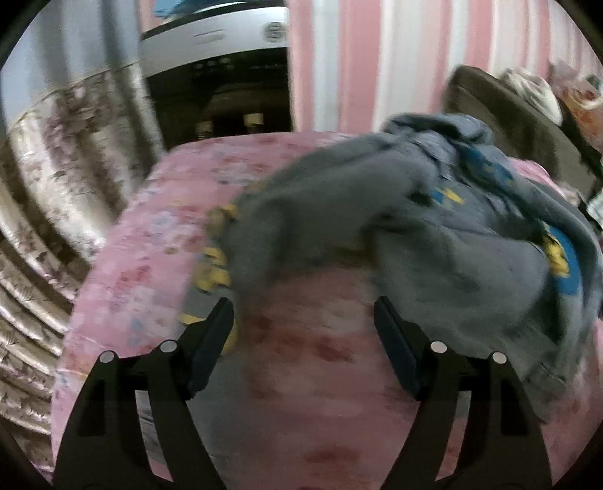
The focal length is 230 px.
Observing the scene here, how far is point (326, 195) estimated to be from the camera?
169 millimetres

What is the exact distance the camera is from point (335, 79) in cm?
67.8

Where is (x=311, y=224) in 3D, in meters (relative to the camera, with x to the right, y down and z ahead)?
(0.008, -0.013, 0.172)

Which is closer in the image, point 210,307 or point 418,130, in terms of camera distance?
point 210,307

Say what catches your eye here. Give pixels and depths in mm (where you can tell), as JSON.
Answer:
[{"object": "grey-blue hooded garment", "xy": [415, 226], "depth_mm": 186}, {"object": "patterned curtain", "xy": [57, 189]}, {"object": "pink flowered bedspread", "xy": [302, 377], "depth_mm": 148}]

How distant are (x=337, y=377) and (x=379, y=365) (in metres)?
0.03

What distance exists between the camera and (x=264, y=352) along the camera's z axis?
16.1cm

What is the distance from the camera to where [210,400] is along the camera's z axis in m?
0.13

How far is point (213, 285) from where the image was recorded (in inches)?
6.04

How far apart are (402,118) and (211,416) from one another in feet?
1.35

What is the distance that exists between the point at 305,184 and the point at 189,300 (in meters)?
0.12

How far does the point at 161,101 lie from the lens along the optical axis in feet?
1.36

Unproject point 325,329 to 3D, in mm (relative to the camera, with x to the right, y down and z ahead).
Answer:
(19, 69, 172)

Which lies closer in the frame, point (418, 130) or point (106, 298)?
point (106, 298)

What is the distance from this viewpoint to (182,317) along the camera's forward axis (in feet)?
0.46

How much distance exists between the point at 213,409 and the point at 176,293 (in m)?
0.11

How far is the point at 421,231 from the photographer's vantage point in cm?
18.0
